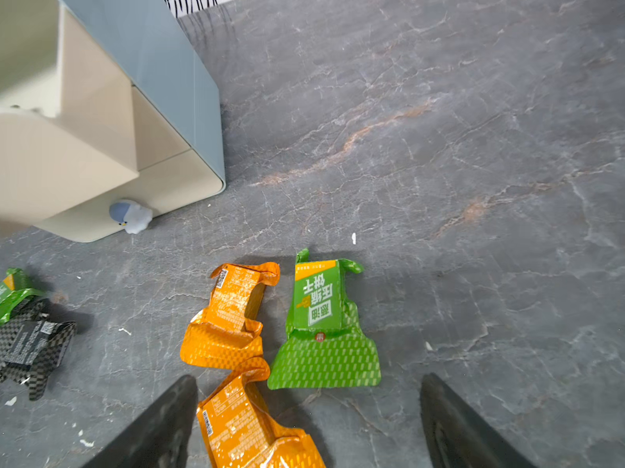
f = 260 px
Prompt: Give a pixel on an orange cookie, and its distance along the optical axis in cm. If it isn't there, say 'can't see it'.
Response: column 247, row 429, 15.3 centimetres

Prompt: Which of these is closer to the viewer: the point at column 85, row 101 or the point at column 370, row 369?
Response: the point at column 85, row 101

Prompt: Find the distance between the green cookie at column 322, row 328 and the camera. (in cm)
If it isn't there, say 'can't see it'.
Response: ~16.6 centimetres

